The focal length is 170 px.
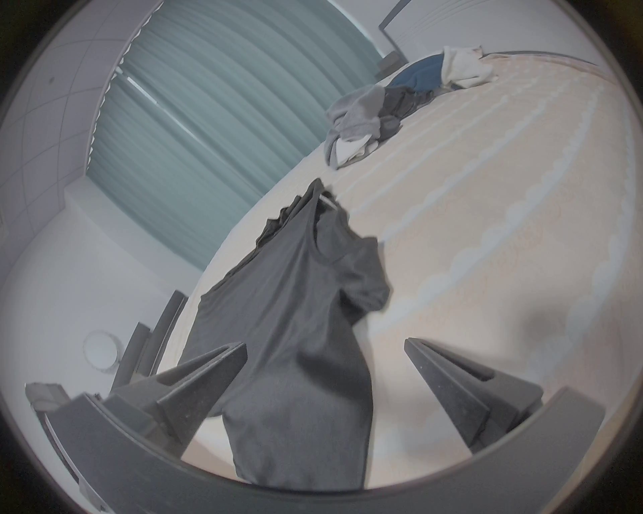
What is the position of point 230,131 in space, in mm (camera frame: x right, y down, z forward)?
(-806, -1123, 1226)

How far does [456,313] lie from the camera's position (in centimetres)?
8.5

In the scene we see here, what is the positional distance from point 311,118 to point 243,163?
2.451 feet

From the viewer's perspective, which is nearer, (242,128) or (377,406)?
(377,406)

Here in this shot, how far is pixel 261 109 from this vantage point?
3.744 ft

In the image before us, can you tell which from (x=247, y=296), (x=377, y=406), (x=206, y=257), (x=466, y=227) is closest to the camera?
(x=377, y=406)

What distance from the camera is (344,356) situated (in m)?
0.114

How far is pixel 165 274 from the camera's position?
1.866m

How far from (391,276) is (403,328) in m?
0.044

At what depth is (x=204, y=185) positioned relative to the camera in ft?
5.025

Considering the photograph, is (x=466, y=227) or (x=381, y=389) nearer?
(x=381, y=389)

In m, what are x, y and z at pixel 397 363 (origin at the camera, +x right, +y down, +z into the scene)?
(0.047, 0.066, 0.092)

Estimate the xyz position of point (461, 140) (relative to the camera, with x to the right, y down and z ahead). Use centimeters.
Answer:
(18.3, -15.2, 16.1)

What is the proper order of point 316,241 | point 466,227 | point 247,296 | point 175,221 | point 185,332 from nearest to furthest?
point 466,227, point 316,241, point 247,296, point 185,332, point 175,221

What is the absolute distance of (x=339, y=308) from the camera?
14.1 cm

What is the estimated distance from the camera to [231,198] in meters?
1.670

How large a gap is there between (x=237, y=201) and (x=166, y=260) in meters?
1.449

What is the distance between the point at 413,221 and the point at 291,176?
0.877 meters

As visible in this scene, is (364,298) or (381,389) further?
(364,298)

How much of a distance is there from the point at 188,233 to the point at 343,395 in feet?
8.315

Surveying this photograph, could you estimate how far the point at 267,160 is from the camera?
1.450 meters

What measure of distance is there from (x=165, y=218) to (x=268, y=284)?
7.943 feet

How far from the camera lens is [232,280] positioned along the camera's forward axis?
0.407m
